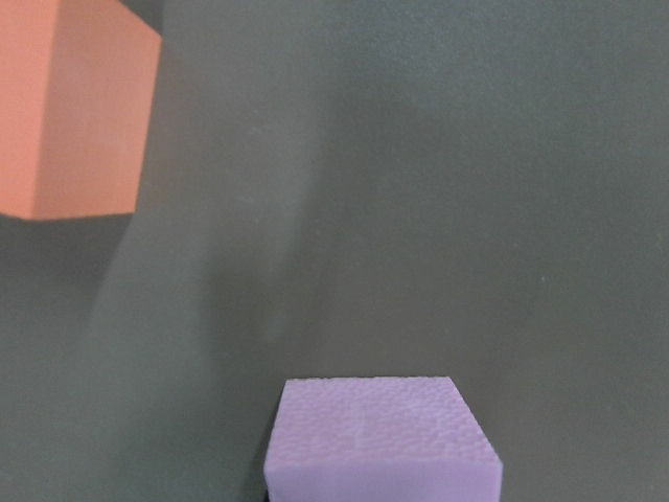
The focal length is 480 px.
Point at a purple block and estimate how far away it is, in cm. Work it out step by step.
Position in the image: (353, 439)
Opposite edges: (271, 439), (486, 439)
Size in the image = 486 - 271 = 215 px
Actual size ≈ 5.9 cm
Depth = focal length * actual size / size in the image = 480 * 5.9 / 215 = 13.2 cm
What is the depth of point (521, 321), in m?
0.18
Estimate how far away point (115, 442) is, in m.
0.19
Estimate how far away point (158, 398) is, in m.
0.19
